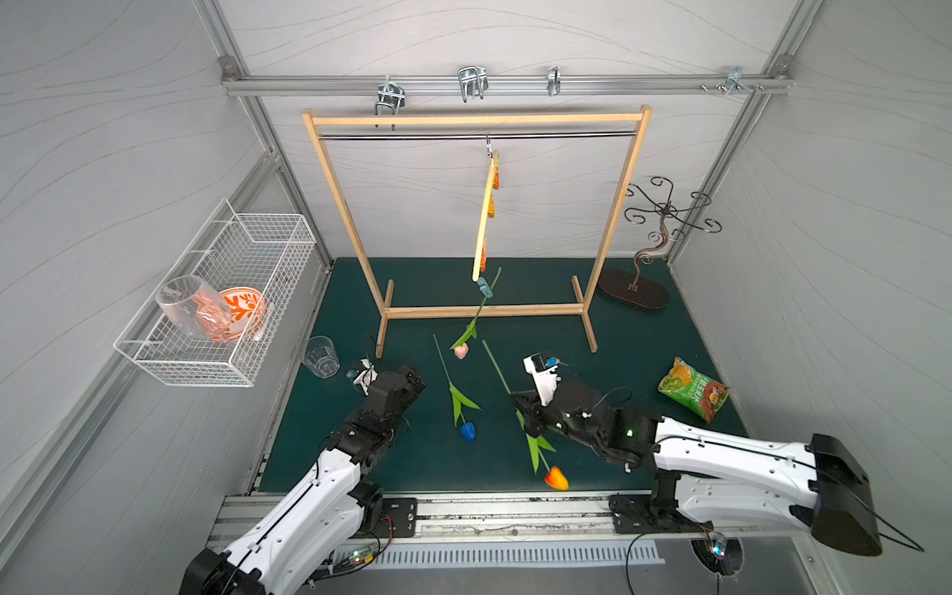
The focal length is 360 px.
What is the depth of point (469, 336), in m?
0.858
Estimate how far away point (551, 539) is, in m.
0.732
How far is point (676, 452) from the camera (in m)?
0.514
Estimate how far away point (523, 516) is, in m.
0.767
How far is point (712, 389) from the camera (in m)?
0.903
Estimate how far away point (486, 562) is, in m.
0.708
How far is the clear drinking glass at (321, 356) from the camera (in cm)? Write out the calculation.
Actual size ~ 11.2 cm
Edges: (321, 335), (321, 378)
Size in the image = 378 - 335 = 43 px
Distance = focal length * actual size / size in the image = 360 * 11.2 / 43 = 93.8 cm
